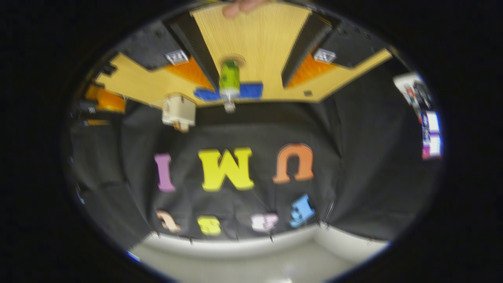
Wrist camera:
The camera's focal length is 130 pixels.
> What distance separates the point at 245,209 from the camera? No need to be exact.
About 74 cm.
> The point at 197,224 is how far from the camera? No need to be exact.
About 70 cm.
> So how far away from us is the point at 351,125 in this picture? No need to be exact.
About 64 cm.
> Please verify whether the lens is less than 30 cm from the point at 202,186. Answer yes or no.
No.
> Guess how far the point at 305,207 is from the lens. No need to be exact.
About 80 cm.
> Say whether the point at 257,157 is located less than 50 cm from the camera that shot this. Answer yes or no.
No.
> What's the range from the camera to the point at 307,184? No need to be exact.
About 78 cm.
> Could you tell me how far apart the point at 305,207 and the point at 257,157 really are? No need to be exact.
About 64 cm.
